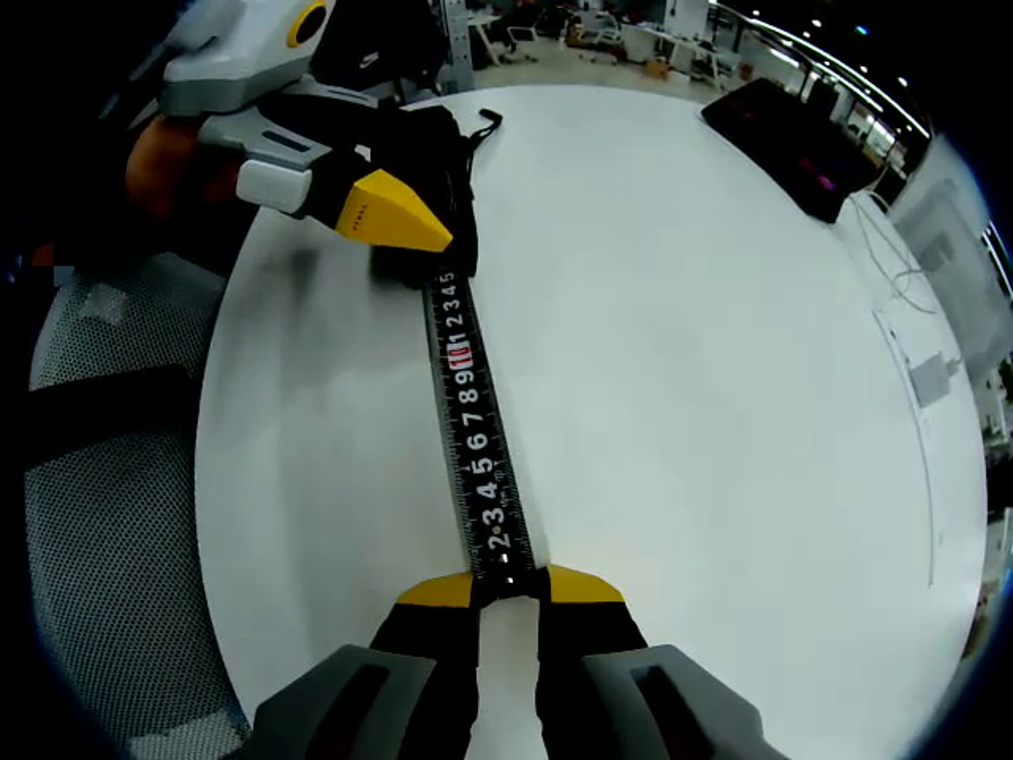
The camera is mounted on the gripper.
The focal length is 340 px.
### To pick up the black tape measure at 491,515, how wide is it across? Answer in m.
The real-world width of the black tape measure at 491,515 is close to 0.022 metres.

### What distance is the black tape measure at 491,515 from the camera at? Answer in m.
The black tape measure at 491,515 lies at roughly 0.114 metres from the camera.

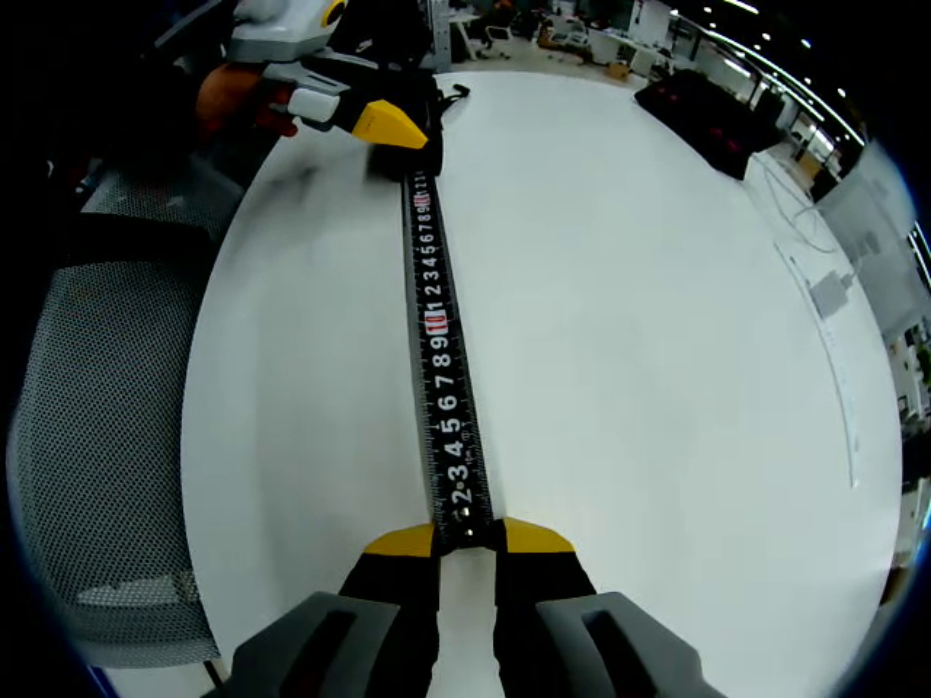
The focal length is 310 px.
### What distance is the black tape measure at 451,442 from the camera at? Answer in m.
The black tape measure at 451,442 lies at roughly 0.118 metres from the camera.

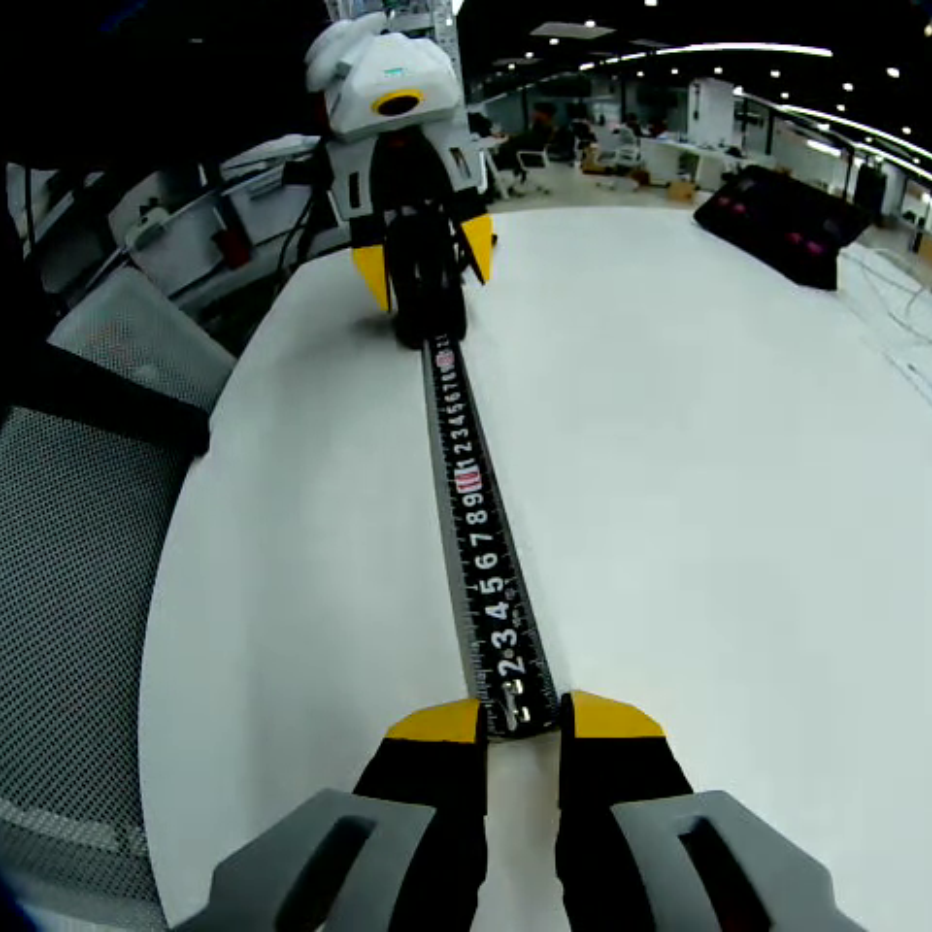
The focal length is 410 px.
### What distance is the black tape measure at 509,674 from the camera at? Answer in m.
The black tape measure at 509,674 lies at roughly 0.122 metres from the camera.

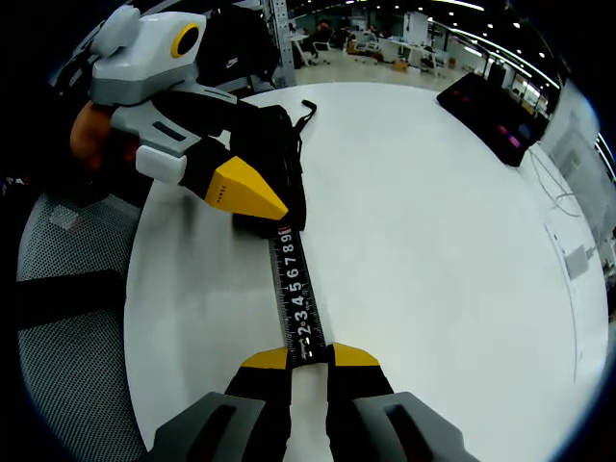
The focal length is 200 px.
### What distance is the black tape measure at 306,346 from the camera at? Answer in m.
The black tape measure at 306,346 lies at roughly 0.106 metres from the camera.

